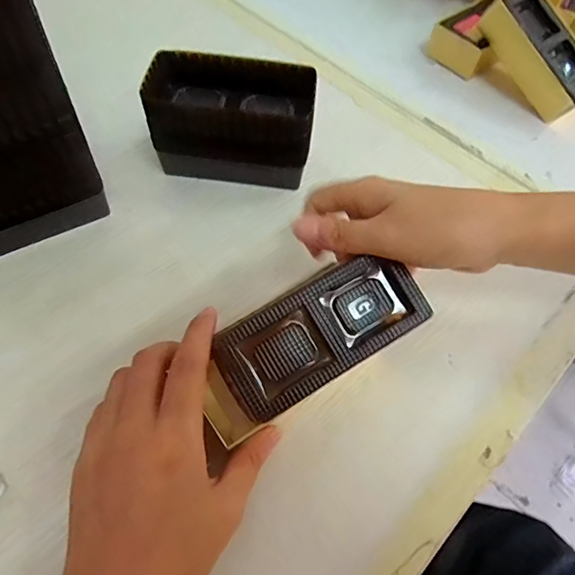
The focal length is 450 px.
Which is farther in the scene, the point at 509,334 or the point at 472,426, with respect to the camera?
the point at 509,334

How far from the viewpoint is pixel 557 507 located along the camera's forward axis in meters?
0.914

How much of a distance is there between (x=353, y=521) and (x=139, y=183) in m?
0.278

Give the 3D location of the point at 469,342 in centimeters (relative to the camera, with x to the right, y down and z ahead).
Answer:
(11.9, 3.6, 29.4)

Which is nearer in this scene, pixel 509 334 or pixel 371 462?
pixel 371 462

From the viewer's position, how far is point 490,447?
0.860 ft

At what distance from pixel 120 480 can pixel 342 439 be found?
12.3 centimetres

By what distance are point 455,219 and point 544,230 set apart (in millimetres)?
40

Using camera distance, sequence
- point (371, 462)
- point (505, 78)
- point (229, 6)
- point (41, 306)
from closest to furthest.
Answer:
1. point (371, 462)
2. point (41, 306)
3. point (505, 78)
4. point (229, 6)

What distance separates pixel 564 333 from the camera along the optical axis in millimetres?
304

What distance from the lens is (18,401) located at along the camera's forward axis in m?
0.257

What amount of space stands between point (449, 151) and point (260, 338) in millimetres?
258

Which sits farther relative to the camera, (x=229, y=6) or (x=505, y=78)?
(x=229, y=6)

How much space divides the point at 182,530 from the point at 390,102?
1.260ft

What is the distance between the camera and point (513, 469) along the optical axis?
94.6 cm

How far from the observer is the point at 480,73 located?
1.432ft

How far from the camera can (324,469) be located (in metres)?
0.252

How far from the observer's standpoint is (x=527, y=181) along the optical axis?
0.371 meters

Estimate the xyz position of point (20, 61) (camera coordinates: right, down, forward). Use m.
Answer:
(-0.135, -0.114, 0.226)

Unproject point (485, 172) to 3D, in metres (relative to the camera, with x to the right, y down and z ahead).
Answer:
(0.166, -0.097, 0.377)

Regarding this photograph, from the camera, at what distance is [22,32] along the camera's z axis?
0.219 meters

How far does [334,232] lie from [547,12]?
35.3cm

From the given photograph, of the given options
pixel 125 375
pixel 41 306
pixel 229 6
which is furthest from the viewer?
pixel 229 6
